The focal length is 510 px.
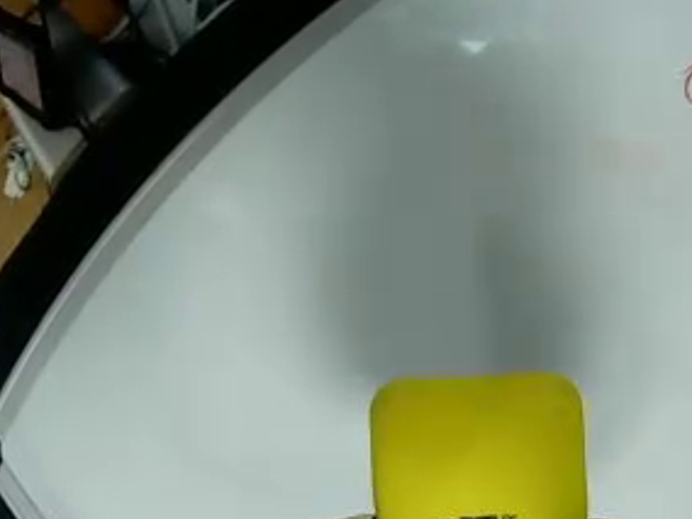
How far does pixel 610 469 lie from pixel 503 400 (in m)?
0.102

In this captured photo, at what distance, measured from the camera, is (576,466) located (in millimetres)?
91

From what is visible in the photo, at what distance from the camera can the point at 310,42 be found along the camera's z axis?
0.229 metres

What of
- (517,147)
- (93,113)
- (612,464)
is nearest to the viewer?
(612,464)

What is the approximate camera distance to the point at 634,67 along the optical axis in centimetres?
20.2

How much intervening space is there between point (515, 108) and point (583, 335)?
0.327ft

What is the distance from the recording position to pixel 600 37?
0.684 feet

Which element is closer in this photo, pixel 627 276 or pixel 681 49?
pixel 627 276

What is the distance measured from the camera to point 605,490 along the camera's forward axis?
0.161m

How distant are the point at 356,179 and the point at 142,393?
0.125m

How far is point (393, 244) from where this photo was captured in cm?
19.8

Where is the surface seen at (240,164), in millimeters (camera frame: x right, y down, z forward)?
(-47, -41, 218)

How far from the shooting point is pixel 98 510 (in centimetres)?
19.2

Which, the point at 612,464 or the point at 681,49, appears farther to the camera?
the point at 681,49

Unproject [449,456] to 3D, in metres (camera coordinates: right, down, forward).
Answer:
(0.020, 0.040, 0.097)

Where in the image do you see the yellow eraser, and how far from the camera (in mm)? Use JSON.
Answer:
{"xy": [471, 512], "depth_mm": 90}

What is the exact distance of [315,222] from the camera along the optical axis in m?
0.205

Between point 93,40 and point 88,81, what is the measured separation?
0.163 meters
